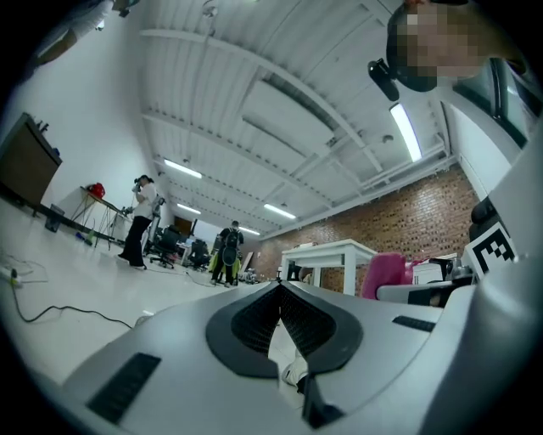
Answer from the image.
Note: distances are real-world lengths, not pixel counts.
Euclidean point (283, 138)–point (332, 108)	36.3 in
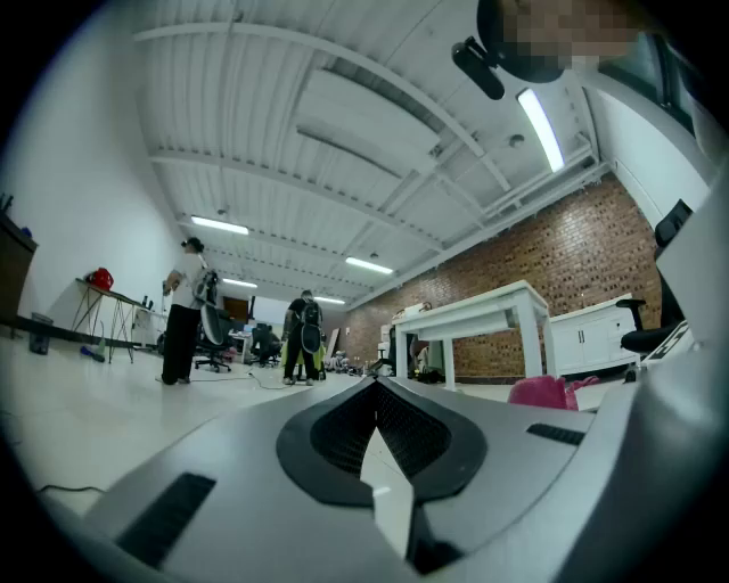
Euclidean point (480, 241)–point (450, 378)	104.6 in
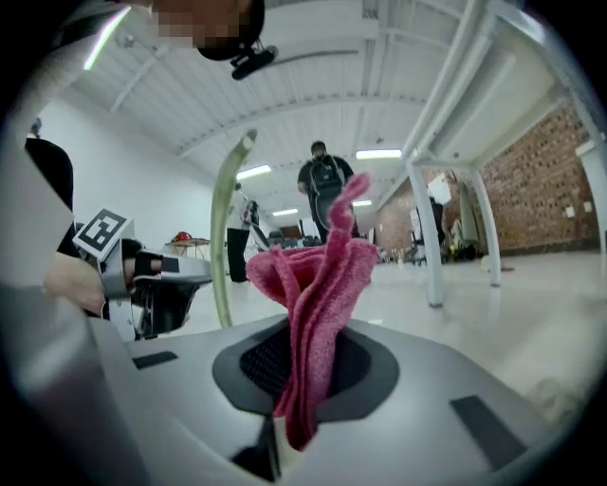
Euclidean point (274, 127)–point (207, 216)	105.9 in
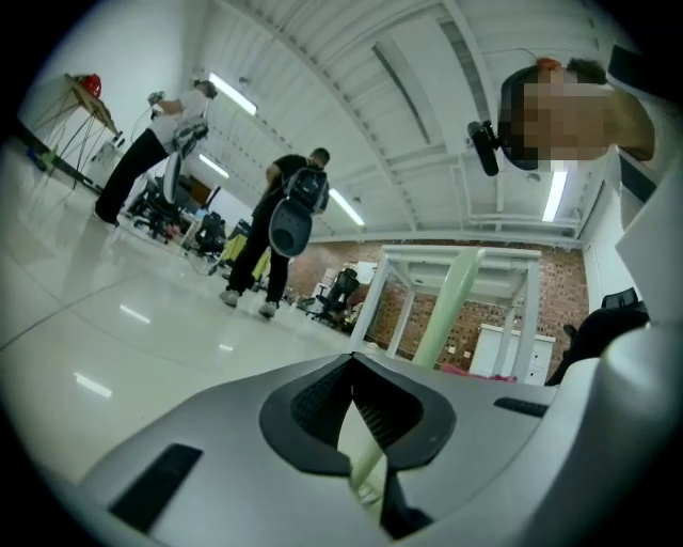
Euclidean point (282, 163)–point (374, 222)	134.7 in
